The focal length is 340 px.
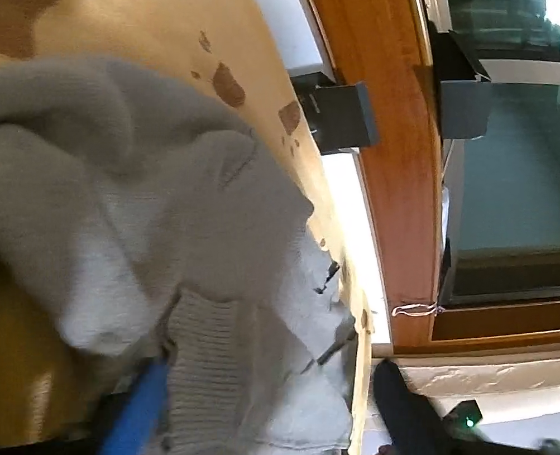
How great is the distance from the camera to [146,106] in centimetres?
12.4

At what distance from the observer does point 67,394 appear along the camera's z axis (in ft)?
0.289

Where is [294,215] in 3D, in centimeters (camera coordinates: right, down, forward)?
(1.2, -1.0, 28.1)

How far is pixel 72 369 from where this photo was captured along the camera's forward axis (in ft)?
0.303

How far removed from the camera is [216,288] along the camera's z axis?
173mm

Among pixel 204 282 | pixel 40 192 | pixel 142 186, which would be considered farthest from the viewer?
pixel 204 282

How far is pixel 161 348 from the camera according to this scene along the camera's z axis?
0.129 meters

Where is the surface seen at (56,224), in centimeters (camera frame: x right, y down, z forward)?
(-5.3, -0.2, 7.0)

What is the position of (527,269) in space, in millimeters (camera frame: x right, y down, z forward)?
(764, 102, 857)

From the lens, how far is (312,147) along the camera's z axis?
1.304 feet

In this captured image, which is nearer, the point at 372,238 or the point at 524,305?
the point at 372,238

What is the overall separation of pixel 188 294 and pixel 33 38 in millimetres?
129

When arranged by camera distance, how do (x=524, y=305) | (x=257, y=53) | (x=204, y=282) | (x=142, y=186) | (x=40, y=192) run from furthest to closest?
(x=524, y=305) > (x=257, y=53) > (x=204, y=282) > (x=142, y=186) > (x=40, y=192)

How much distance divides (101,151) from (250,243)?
128mm

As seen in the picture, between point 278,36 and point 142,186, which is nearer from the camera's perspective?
point 142,186

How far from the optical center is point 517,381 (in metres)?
0.765

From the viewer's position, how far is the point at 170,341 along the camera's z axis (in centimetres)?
13.3

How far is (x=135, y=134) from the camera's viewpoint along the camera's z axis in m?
0.119

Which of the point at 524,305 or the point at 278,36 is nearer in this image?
the point at 278,36

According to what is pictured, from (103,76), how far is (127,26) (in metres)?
0.069

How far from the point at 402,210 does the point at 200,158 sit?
16.34 inches

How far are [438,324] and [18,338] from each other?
989 mm

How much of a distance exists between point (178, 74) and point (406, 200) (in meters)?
0.401
